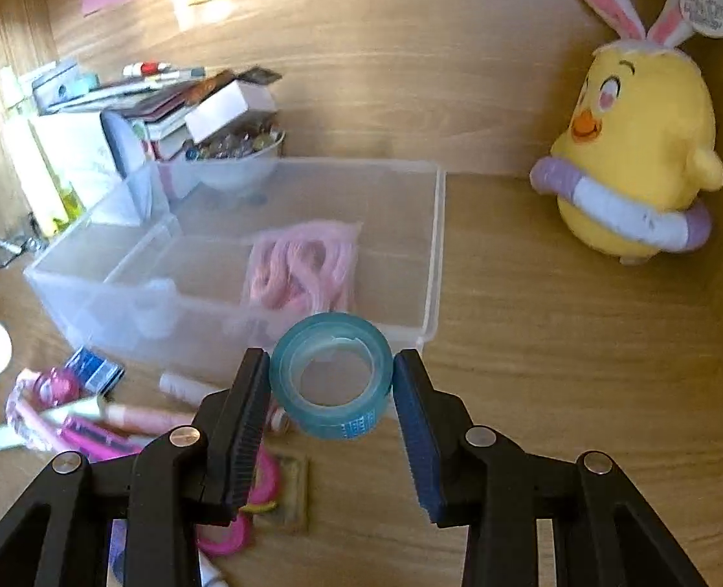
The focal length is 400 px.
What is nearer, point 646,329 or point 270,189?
point 646,329

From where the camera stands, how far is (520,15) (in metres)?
0.282

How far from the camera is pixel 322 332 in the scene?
4.96 inches

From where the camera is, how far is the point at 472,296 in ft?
0.897

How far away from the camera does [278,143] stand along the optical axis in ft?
1.227

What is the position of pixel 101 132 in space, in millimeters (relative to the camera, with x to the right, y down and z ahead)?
(-235, -143, 284)

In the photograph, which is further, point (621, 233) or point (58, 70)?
point (58, 70)

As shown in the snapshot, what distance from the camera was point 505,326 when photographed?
250mm

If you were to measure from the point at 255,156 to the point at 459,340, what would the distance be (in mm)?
252

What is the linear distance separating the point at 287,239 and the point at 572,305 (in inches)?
8.39

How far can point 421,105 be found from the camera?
371mm

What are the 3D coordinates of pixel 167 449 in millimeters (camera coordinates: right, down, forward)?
(-38, 32, 70)

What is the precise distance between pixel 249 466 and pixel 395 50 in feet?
1.244

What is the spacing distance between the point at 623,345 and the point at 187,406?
28.2cm

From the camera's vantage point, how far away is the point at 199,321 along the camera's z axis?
18.2 centimetres

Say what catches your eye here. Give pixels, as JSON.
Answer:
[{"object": "blue tape roll", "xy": [333, 375]}, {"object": "pink rope", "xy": [301, 265]}]

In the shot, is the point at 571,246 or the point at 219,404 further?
the point at 571,246

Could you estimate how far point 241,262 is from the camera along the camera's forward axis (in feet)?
1.024
